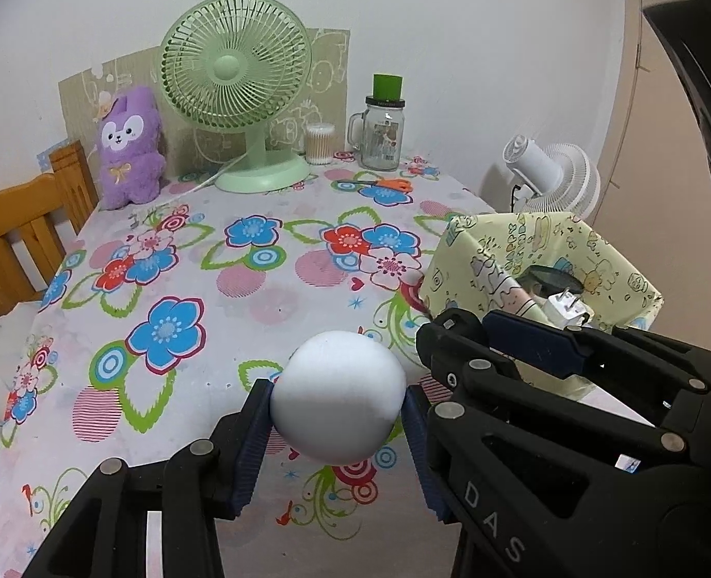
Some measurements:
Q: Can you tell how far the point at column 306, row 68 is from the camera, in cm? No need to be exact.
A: 35 centimetres.
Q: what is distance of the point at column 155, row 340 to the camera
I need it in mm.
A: 248 millimetres.
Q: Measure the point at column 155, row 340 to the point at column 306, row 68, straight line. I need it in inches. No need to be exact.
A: 15 inches.
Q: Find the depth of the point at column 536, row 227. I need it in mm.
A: 278 millimetres.
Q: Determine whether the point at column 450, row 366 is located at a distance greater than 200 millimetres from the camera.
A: No.
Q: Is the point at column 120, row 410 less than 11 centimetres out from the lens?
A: No.
